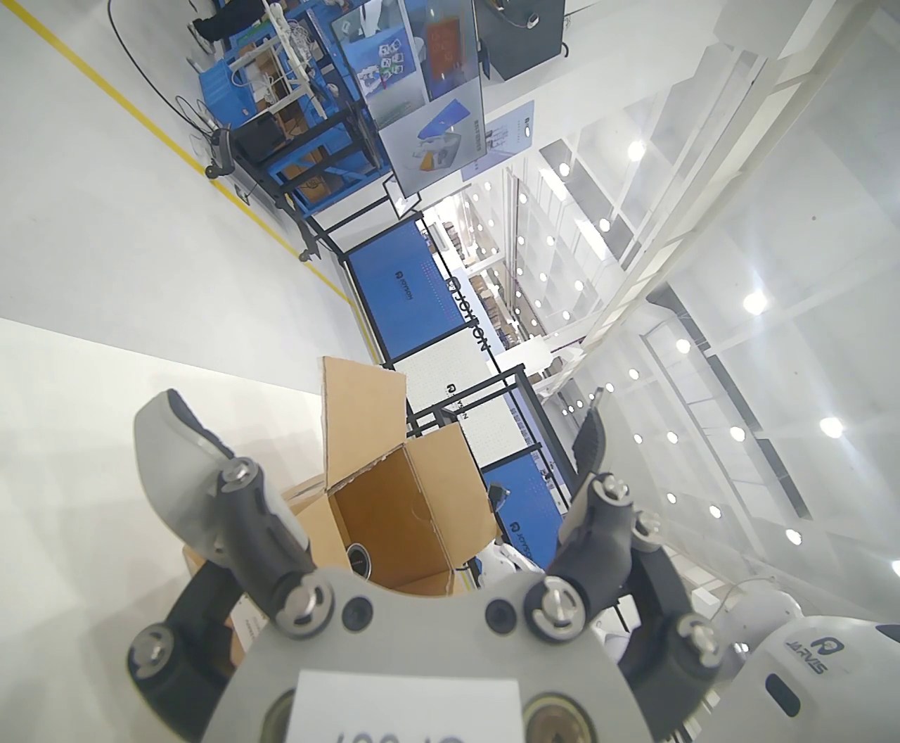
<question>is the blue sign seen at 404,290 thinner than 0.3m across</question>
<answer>nope</answer>
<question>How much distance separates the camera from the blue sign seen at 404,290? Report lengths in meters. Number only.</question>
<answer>3.65</answer>
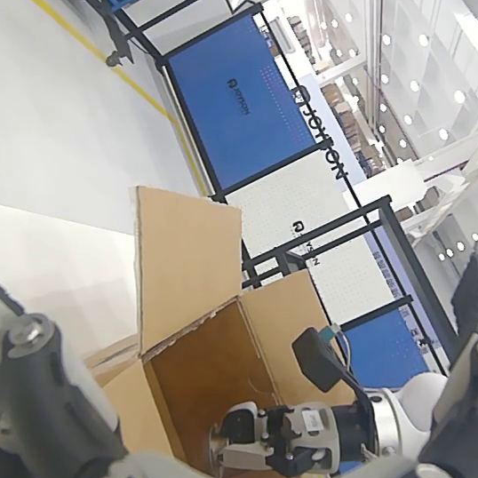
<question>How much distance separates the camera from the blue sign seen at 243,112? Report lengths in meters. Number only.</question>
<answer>3.63</answer>
